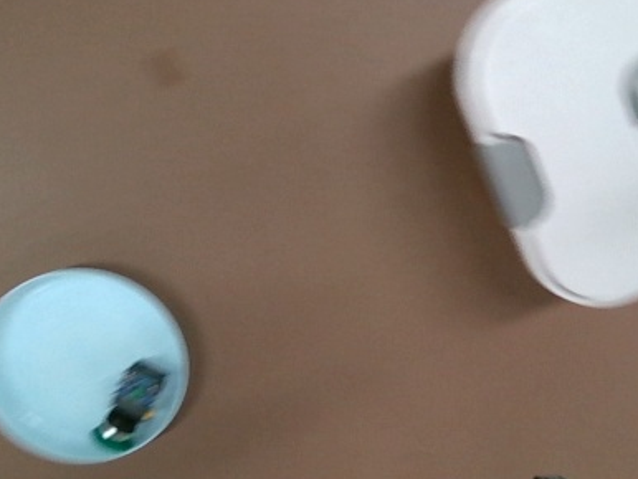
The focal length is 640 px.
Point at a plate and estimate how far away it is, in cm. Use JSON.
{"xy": [55, 346], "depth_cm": 59.3}
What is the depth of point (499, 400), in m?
0.647
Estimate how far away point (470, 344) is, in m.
0.633
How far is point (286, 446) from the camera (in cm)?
63.5
